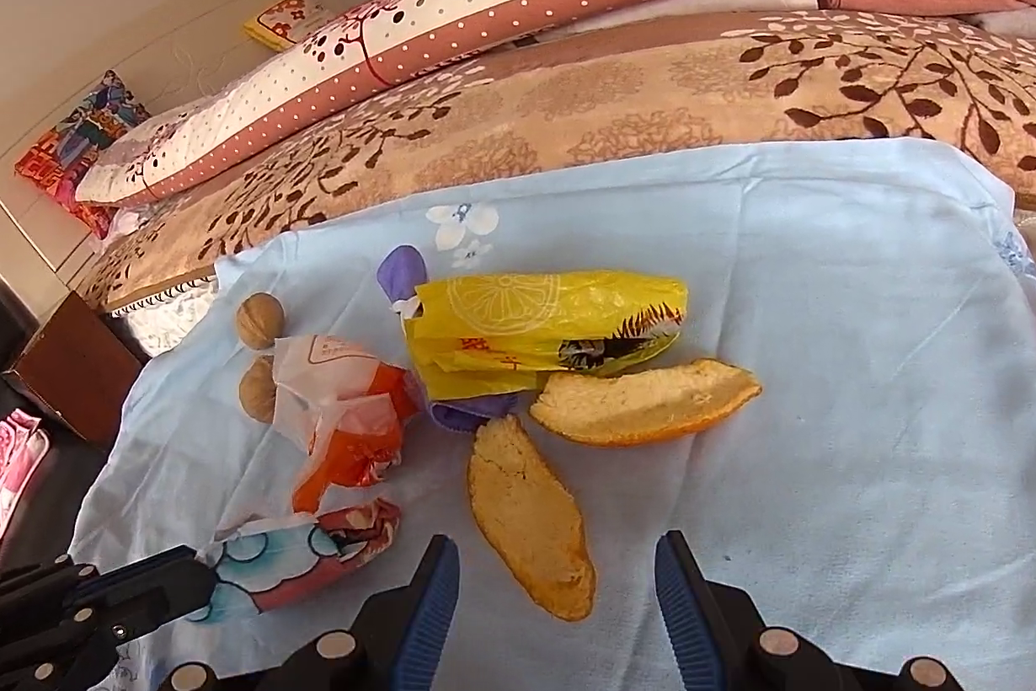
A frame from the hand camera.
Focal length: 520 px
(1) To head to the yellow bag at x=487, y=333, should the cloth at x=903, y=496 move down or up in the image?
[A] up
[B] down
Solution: A
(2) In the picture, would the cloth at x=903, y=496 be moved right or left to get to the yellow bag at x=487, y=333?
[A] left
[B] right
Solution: A
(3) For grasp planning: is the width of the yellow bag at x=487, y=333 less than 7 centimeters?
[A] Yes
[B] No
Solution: A
